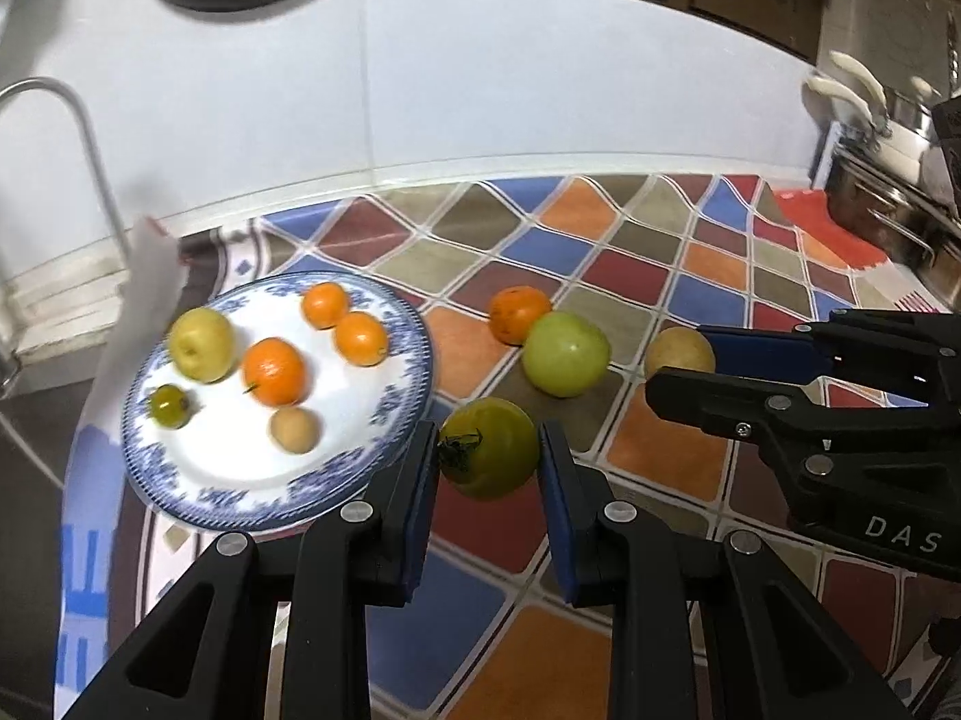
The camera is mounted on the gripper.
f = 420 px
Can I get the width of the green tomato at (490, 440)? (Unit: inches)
Around 1.2 inches, I'd say.
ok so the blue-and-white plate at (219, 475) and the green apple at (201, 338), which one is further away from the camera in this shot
The green apple, I'd say.
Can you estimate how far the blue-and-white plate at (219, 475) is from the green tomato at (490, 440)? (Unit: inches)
Somewhere around 6.8 inches.
